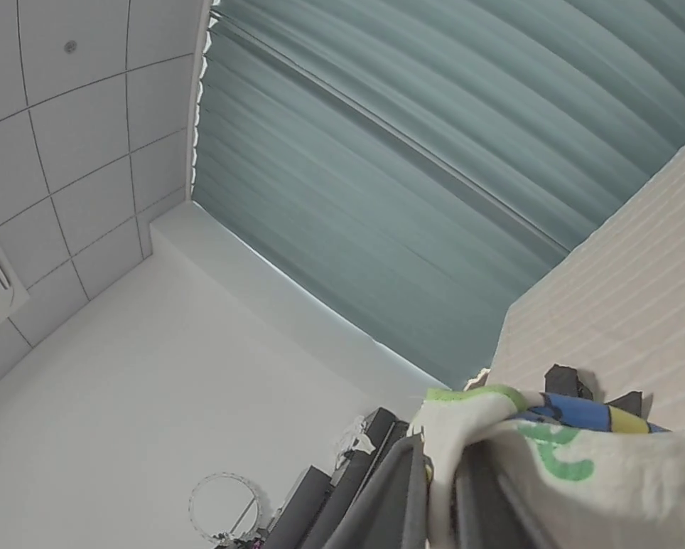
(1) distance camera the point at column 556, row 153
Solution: 1.46 m.
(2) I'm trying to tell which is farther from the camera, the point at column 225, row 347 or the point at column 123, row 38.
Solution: The point at column 225, row 347.
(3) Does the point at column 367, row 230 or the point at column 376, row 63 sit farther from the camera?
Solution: The point at column 367, row 230.
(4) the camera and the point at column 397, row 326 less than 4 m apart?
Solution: Yes.
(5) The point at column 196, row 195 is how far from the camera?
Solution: 3.27 m.
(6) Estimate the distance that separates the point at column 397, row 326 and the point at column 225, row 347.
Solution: 1.42 m.
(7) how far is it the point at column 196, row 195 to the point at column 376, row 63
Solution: 2.19 m.
